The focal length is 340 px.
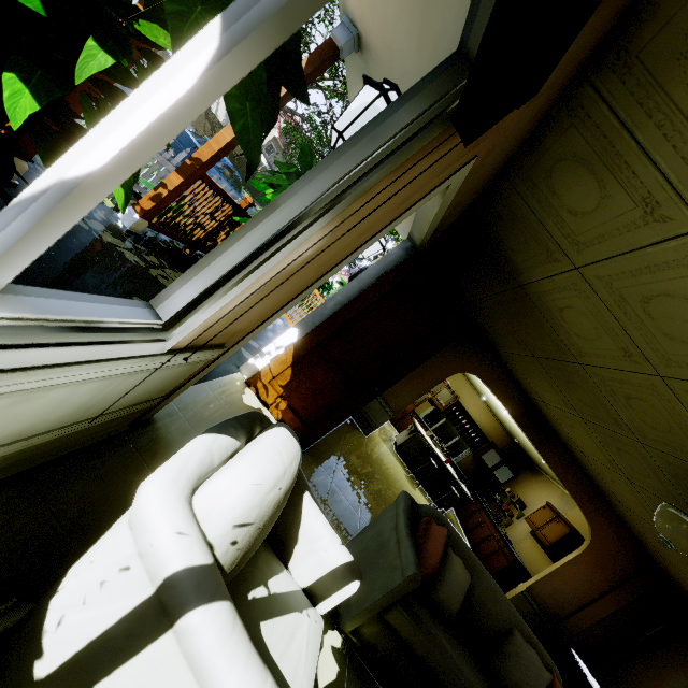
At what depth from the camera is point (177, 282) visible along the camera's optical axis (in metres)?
1.04

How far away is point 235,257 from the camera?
1.02 meters

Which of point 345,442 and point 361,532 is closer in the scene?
point 361,532

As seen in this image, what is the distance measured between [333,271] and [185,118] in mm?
1293

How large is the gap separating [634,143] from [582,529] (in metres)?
8.87

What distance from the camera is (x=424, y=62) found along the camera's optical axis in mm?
2510

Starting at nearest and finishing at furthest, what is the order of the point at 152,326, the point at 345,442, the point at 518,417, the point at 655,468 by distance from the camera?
the point at 152,326 → the point at 655,468 → the point at 345,442 → the point at 518,417

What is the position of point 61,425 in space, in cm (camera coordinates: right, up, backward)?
(-94, -27, -115)

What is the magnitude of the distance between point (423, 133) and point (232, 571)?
1.34 meters

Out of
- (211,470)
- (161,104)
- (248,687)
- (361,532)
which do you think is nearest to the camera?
(161,104)

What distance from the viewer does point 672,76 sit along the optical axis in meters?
1.30

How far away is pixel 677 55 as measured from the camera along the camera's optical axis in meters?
1.25

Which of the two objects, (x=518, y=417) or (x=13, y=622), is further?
(x=518, y=417)

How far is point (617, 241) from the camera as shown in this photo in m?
2.05

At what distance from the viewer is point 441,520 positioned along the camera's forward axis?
2.67 m

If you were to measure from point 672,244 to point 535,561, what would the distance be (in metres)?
8.48

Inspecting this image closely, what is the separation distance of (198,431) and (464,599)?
235 centimetres

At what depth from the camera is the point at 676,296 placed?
1.94 meters

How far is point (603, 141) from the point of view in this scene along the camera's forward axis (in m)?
1.72

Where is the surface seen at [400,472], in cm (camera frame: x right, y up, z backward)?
(117, -267, -716)

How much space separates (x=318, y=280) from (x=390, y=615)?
2.01 metres

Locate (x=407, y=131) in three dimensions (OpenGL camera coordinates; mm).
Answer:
(186, 617, -999)
